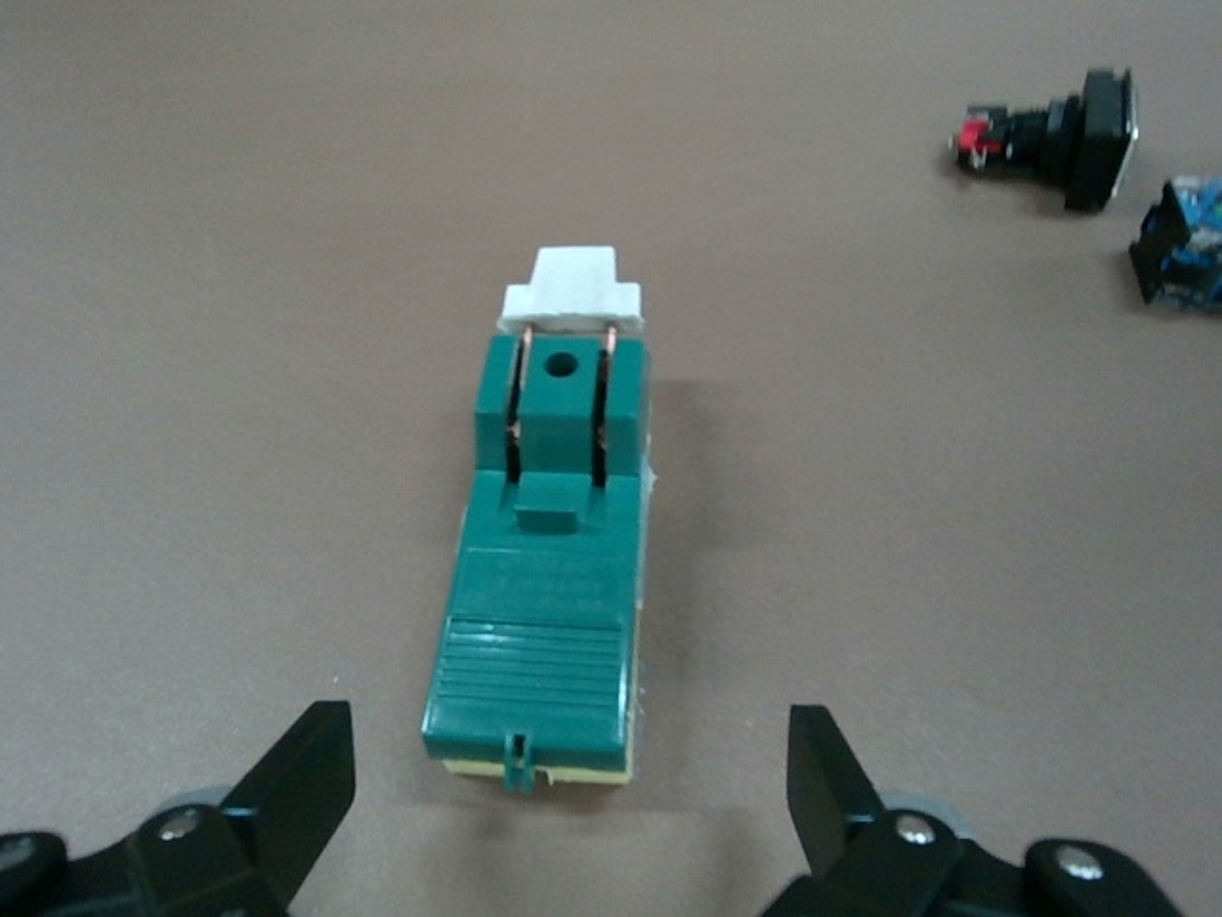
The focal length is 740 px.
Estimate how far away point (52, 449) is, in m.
0.238
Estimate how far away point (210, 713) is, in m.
0.186
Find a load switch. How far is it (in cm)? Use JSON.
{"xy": [543, 572], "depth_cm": 17.3}
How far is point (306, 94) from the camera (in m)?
0.366
